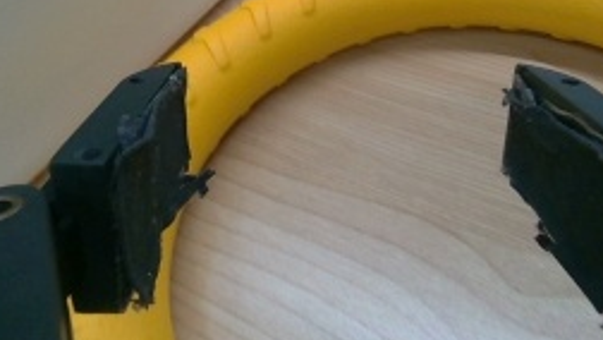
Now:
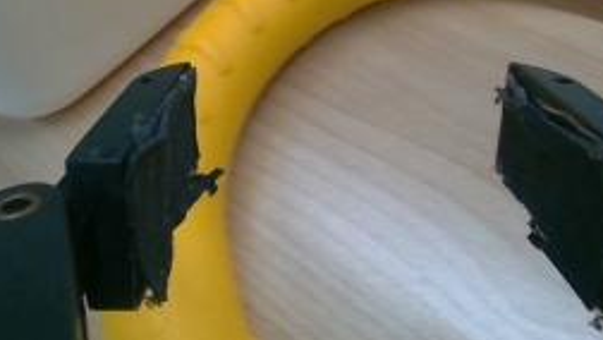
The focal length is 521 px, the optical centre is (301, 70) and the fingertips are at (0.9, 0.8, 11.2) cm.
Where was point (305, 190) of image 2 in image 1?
[254, 262]
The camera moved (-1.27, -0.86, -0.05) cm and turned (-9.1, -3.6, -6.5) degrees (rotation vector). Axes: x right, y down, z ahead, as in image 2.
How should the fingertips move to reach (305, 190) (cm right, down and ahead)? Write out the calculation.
In image 1: (254, 262)
Lens distortion: small
Without the rotation = (254, 262) rotated by (9.1, 3.6, 6.5) degrees = (272, 168)
Shift in x = 272 - 305 = -33 px
Pixels from centre = 272 - 301 = -29 px
Depth = (focal length * move right - pixels from centre * move ahead) / shift = (521 * (-1.27) - (-29) * (-0.05)) / (-33) = (-661.67 - 1.45) / (-33) = -663.12 / (-33) = 20.1 cm
Right of the camera = (x - centre x) * depth / focal length = (305 - 301) * 20.1 / 521 = 0.2 cm
Down from the camera = (y - centre y) * depth / focal length = (190 - 70) * 20.1 / 521 = 4.6 cm
Offset = (right, down, depth) - fingertips = (0.2, 4.6, 20.1) - (0.9, 0.8, 11.2) = (-0.7, 3.8, 8.9) cm
Between the fingers? no
